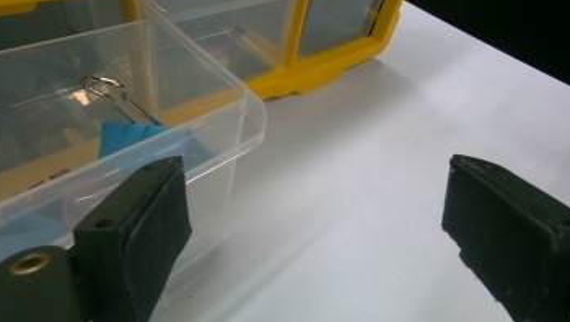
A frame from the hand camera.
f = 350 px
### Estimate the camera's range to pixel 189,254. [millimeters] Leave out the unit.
190

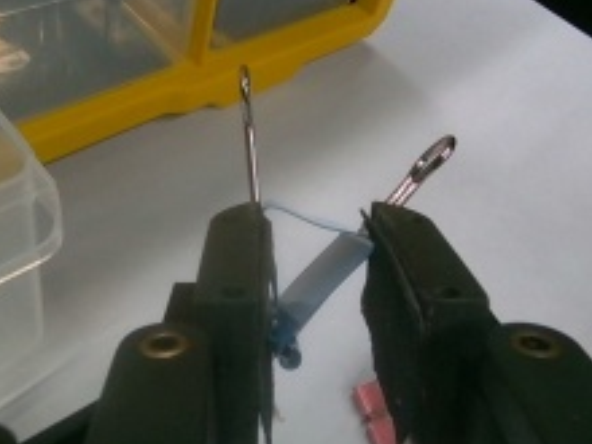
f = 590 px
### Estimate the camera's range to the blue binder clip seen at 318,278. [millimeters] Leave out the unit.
97

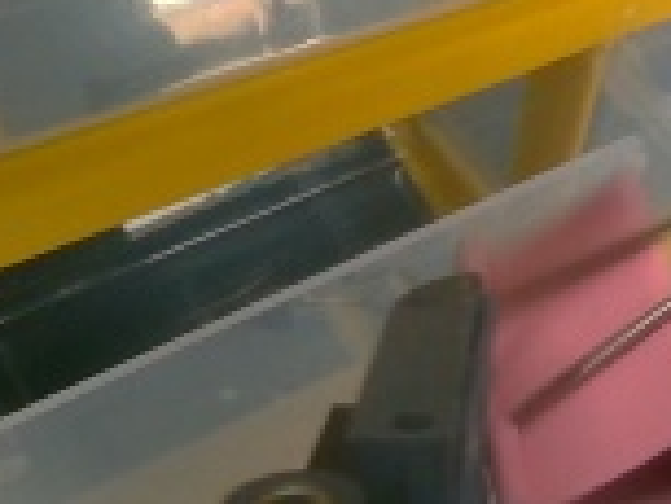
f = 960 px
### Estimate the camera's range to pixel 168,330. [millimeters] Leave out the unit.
228

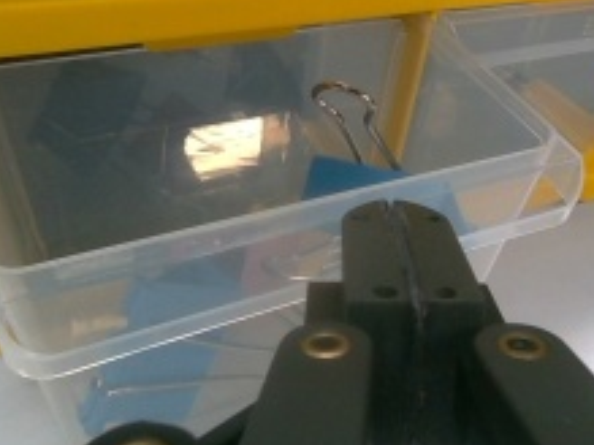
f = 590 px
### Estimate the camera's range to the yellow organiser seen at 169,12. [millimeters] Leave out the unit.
132

